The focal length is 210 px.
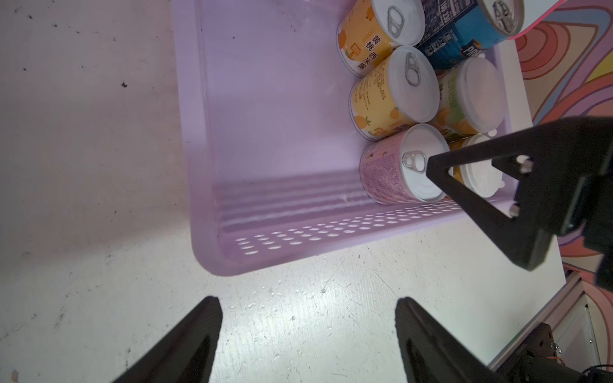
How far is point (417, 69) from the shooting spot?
22.2cm

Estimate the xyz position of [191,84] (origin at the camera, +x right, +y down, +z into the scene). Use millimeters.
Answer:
(-62, -52, 114)

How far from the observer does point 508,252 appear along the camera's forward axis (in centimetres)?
11.9

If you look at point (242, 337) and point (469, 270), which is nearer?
point (242, 337)

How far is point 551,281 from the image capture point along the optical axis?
1.407ft

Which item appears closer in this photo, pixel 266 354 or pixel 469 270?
pixel 266 354

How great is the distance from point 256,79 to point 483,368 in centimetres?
23.5

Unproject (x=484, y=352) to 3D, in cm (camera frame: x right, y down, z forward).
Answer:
(26.6, 23.2, 32.3)

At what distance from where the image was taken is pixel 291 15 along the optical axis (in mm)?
235

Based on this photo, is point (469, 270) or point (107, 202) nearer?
point (107, 202)

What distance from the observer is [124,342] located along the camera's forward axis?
155 millimetres

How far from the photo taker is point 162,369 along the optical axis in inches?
2.51

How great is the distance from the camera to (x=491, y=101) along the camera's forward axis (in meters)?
0.228

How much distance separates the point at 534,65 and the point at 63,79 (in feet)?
2.627

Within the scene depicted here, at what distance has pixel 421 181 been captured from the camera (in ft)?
0.690

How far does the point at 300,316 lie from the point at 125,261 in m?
0.154

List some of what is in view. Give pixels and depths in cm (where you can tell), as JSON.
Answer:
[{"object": "lavender basket", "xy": [265, 245]}, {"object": "pink can", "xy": [388, 176], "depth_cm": 21.8}, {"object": "blue can", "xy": [465, 36], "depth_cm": 21.6}]

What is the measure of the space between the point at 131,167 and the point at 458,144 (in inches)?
12.64
